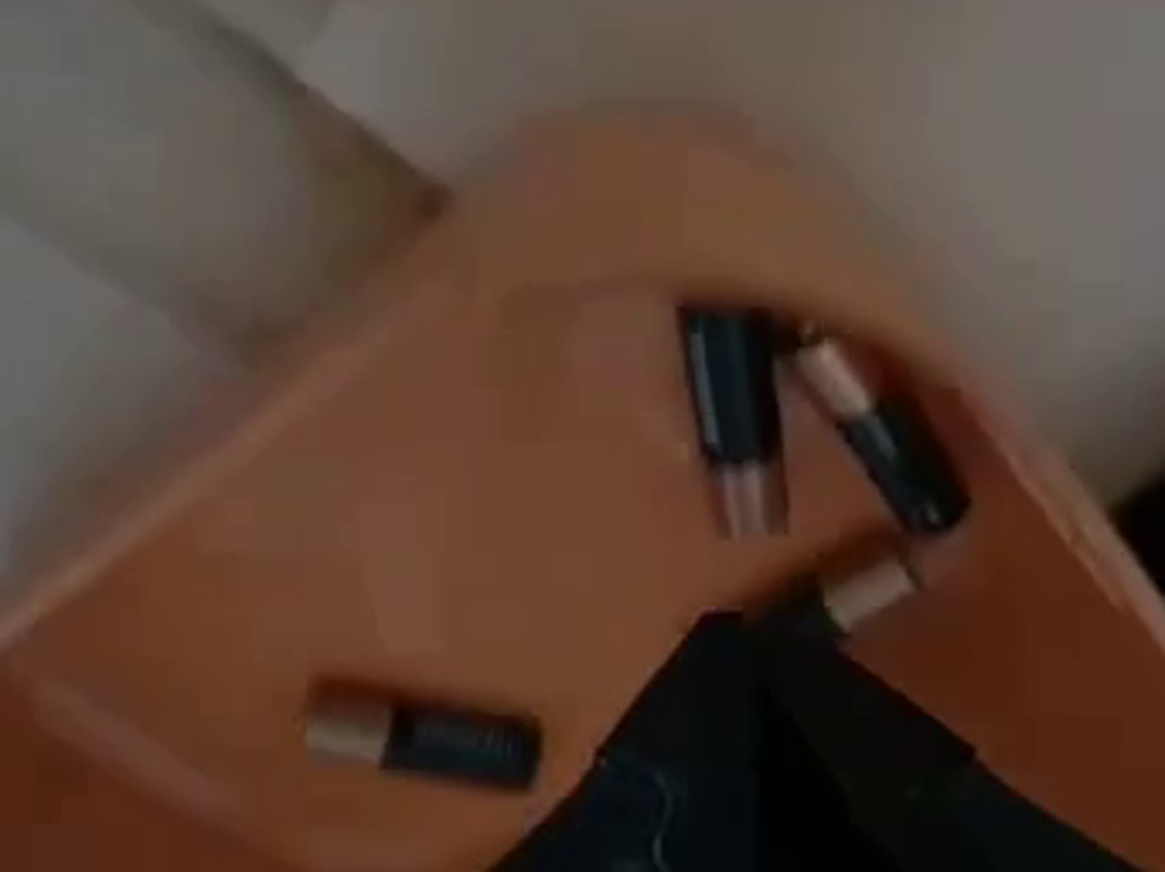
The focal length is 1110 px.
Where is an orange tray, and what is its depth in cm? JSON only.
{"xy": [434, 536], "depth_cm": 19.6}
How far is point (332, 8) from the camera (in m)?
0.148
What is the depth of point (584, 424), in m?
0.183
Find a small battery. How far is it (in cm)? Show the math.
Location: (434, 740)
Edge pixels: (309, 717), (540, 758)
Apparent size = sqrt((540 - 309)^2 + (758 - 717)^2) = 235 px
True size: about 4.6 cm
Depth = focal length * true size / apparent size = 1110 * 4.6 / 235 = 21.7 cm
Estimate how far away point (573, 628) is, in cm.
20.9
